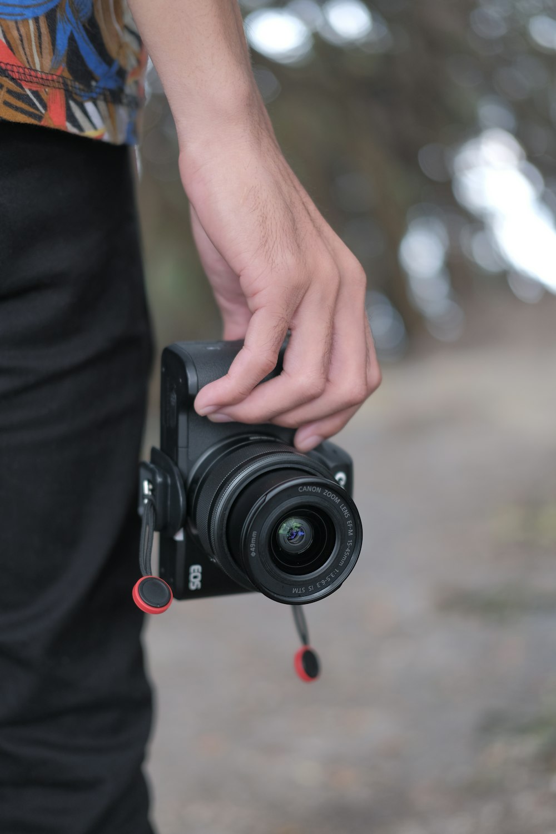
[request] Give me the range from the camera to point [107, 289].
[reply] 51.3 centimetres
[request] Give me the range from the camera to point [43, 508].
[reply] 49.3 centimetres
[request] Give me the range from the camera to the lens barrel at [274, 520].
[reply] 44.5 centimetres
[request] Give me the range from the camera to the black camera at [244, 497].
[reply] 46.0 centimetres
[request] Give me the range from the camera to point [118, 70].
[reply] 48.8 centimetres
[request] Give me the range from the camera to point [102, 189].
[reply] 50.0 centimetres
